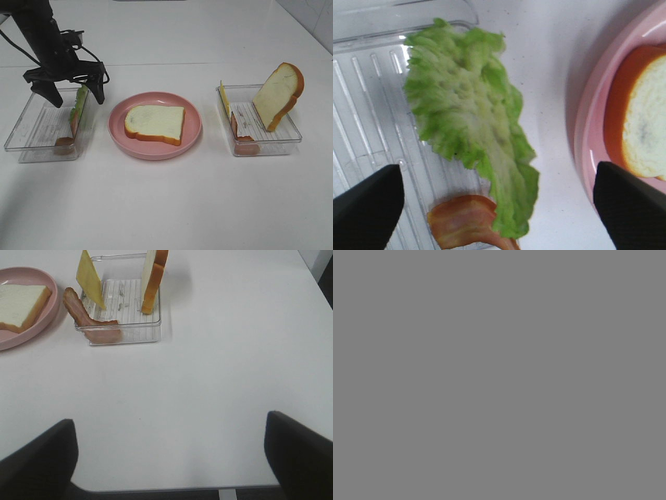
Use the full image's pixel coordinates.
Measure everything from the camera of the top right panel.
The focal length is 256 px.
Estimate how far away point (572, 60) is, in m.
0.182
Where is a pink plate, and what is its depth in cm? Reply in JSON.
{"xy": [588, 151], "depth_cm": 18.9}
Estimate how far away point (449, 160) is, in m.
0.177
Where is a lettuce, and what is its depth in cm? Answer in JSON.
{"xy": [471, 135], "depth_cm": 16.3}
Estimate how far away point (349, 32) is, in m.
0.150
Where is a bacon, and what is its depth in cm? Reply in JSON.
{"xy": [466, 226], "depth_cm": 20.0}
